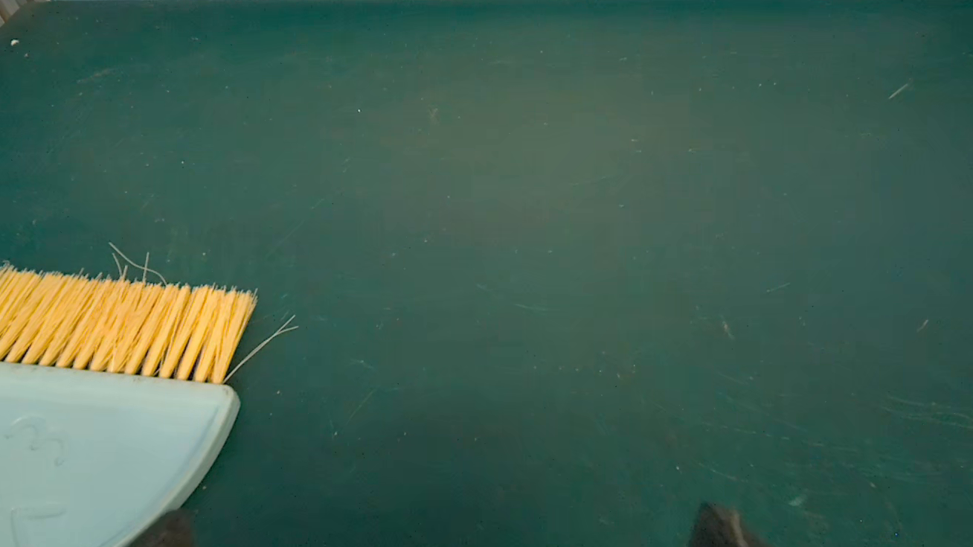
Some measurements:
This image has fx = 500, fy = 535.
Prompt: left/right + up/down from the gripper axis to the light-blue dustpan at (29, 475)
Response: 12.6 centimetres to the left and 4.4 centimetres down

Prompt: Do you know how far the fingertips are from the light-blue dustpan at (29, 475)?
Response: 13.9 centimetres

